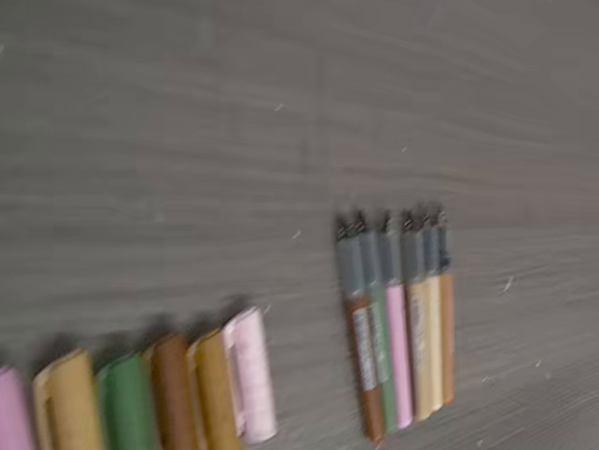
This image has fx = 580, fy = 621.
Prompt: I want to know how far the spot at pixel (308, 103) is from the camera. In cm, please. Answer in a sentence.
Response: It's about 34.4 cm away.

Prompt: In three-dimensional space, how far apart are the spot at pixel (60, 435) and the spot at pixel (308, 103) (cm)? Tell me briefly.
Response: About 18.4 cm, straight-line.

Prompt: Where along the depth axis is the spot at pixel (391, 293), counting from the camera (cm)? Tell me briefly.
Response: 34.9 cm, roughly.

Prompt: Which is closer to the camera if you compare the spot at pixel (259, 261) and the spot at pixel (20, 247)? Tell me briefly.
Response: Looks like the spot at pixel (20, 247).

Prompt: What's the distance from my viewpoint to the spot at pixel (60, 435) (cm)? Answer in a sentence.
Response: The spot at pixel (60, 435) sits about 26.0 cm away.

Prompt: Give the depth of the spot at pixel (370, 292) relative to the camera. In cm, please. Answer in a sentence.
Response: The depth is 34.2 cm.

